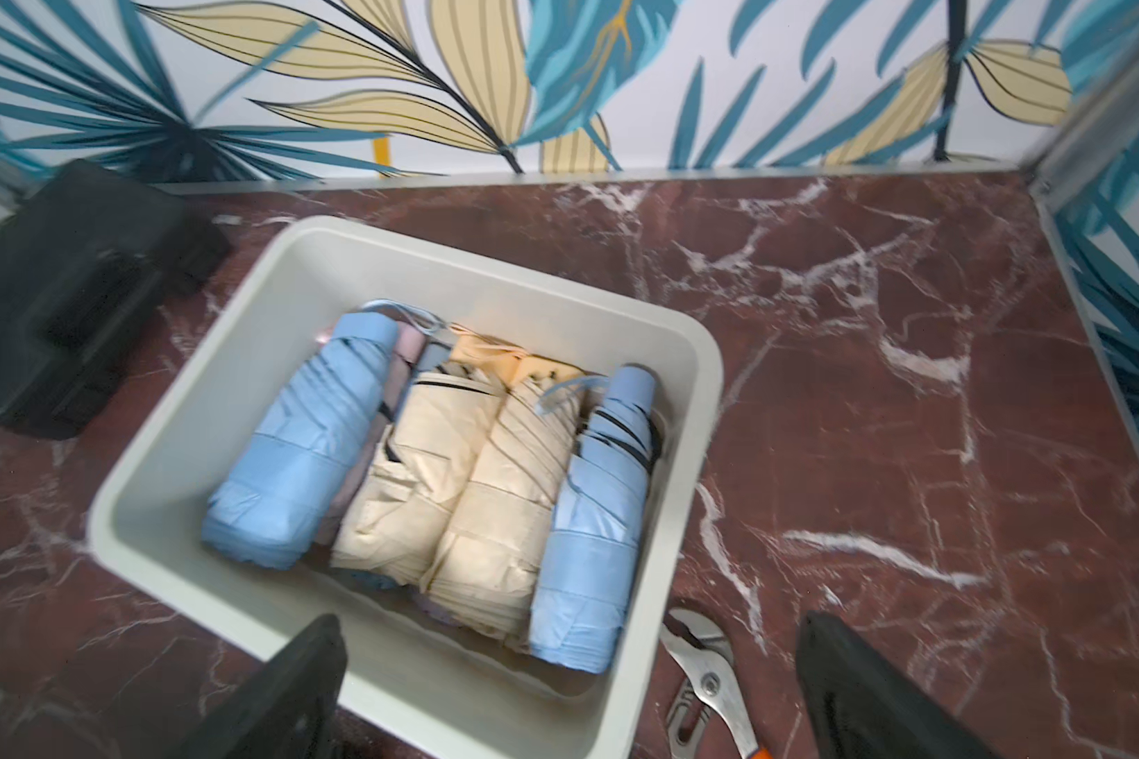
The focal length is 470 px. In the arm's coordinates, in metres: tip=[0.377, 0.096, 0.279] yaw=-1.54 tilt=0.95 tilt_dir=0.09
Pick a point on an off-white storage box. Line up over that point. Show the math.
Off-white storage box: at (157, 464)
Going straight down, the gripper lands at: (602, 637)
Error right in the image ≈ -0.248 m
Error up in the image ≈ 0.079 m
Image right, in the arm's axes = (cos(yaw), sin(yaw)) = (cos(-1.54), sin(-1.54)) = (0.031, -1.000)
Image up, in the arm's axes = (-sin(yaw), cos(yaw)) = (1.000, 0.031)
Move = error right * image right + error up * image up = -0.248 * (0.031, -1.000) + 0.079 * (1.000, 0.031) = (0.071, 0.250) m
New position = tip + move = (0.377, 0.096) + (0.071, 0.250) = (0.448, 0.346) m
Distance to move = sqrt(0.071^2 + 0.250^2) = 0.260 m
Lined up already (within 0.02 m)? 0.260 >= 0.02, so no
